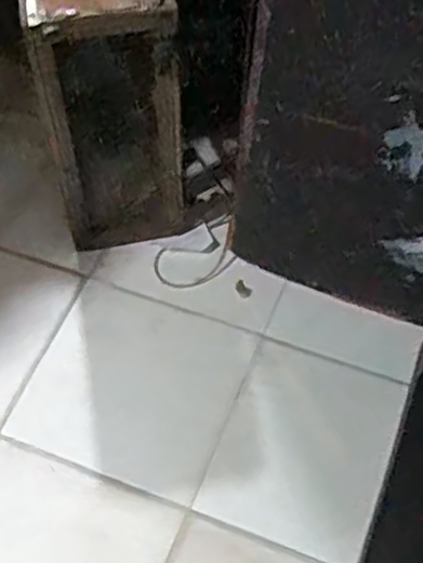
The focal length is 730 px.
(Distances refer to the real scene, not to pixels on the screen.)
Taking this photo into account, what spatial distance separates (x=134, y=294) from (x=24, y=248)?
0.909 ft

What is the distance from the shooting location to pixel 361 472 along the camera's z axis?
4.337 feet

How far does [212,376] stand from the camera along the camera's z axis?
4.788ft

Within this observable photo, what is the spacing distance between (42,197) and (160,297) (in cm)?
33.9

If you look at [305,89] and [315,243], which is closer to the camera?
[305,89]

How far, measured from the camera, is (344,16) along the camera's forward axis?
1.221 m

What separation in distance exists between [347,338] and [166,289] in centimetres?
39.8

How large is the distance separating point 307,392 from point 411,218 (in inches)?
15.11

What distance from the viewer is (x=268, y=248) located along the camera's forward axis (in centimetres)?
155.0

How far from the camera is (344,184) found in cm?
141.2

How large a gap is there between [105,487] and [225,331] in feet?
1.374

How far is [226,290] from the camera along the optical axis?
157.9 cm

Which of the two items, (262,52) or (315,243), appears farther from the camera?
(315,243)

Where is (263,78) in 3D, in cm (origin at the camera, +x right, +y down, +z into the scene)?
(8.6, -33.9, 130.9)

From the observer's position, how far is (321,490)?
1.312 meters

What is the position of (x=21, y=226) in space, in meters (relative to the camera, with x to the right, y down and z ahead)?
(-0.425, -0.118, 1.627)

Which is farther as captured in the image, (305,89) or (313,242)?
(313,242)

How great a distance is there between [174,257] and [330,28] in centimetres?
57.8

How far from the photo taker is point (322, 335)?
1.533 m

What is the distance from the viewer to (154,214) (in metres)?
1.593

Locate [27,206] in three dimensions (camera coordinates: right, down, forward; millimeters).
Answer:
(-408, -160, 1622)
